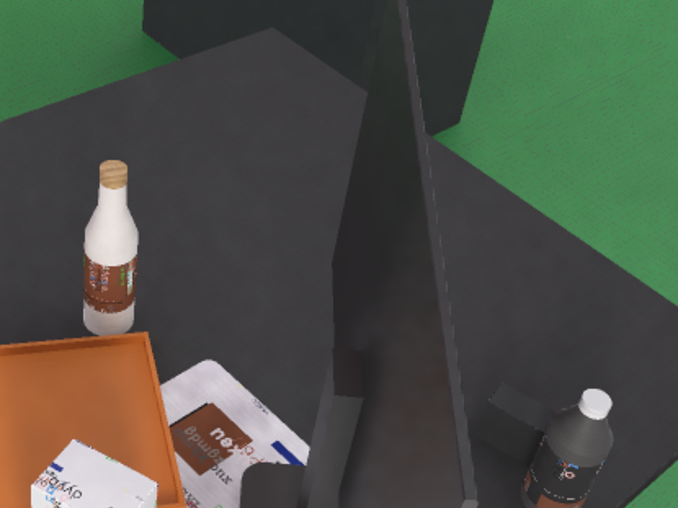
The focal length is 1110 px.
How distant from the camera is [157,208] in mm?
1509

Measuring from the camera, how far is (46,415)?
1.21m

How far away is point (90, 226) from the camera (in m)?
1.23

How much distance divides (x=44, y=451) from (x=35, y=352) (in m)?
0.14

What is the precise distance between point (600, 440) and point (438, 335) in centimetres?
52.5

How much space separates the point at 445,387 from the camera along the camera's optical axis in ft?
2.14

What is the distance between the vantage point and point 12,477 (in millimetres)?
1141

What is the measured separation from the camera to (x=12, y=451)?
3.825 ft

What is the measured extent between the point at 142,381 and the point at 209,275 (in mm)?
206

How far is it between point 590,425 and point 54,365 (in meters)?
0.60

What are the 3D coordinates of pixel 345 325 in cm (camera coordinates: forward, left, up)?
(109.8, -0.6, -7.1)

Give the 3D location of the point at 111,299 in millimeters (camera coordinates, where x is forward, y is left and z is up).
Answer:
(1277, 263, -53)

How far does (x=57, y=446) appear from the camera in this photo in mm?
1180

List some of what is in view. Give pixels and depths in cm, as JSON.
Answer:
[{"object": "bottle", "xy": [110, 257], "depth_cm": 123.3}, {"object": "monitor", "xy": [370, 418], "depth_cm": 89.8}]

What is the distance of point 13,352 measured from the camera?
1263 mm
